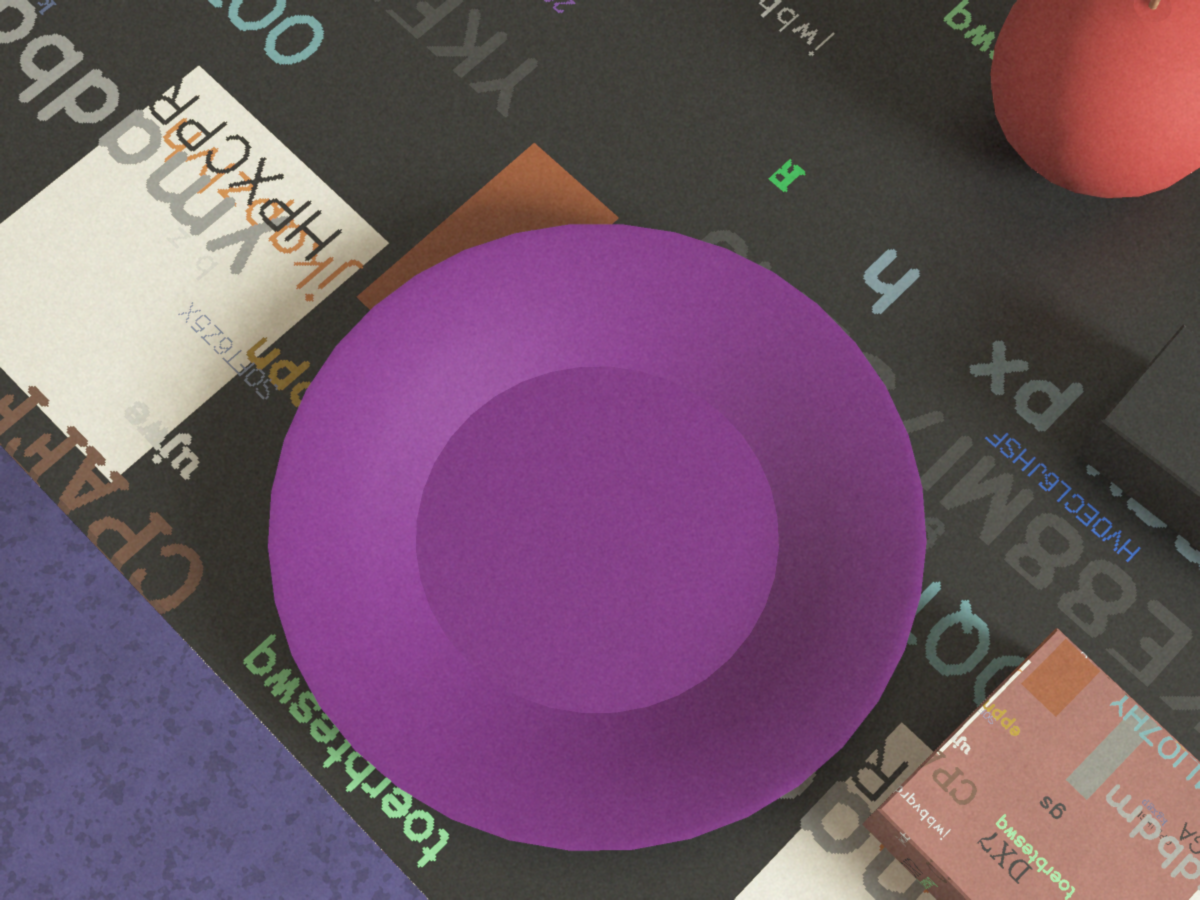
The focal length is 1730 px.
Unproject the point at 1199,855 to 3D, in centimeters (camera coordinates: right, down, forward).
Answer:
(16.4, 11.1, 47.3)

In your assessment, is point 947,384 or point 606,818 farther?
point 947,384

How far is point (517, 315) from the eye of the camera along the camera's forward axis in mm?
549

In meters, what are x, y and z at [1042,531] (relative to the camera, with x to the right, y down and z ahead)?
(0.137, 0.025, 0.537)

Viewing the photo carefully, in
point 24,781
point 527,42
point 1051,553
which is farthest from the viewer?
point 24,781

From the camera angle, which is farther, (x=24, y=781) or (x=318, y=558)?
(x=24, y=781)

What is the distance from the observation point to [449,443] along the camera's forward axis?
542 mm

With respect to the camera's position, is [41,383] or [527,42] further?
[527,42]

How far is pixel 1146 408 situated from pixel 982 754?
0.387ft

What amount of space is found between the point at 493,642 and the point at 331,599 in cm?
5.0

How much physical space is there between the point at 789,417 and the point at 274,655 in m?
0.174

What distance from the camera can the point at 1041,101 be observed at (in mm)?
530

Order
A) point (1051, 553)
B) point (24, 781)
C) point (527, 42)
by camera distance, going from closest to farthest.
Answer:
point (1051, 553) → point (527, 42) → point (24, 781)

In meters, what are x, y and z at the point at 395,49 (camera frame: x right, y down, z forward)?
(-0.070, -0.138, 0.596)

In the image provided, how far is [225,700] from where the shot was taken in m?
1.251

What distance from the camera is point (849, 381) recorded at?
0.534 m

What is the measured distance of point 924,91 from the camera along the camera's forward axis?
0.591m

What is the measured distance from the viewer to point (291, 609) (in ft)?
1.662

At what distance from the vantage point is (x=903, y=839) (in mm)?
478

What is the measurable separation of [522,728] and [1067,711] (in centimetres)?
15.6

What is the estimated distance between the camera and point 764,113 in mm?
588

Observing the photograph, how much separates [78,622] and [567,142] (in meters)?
0.814

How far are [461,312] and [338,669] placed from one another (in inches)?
4.71
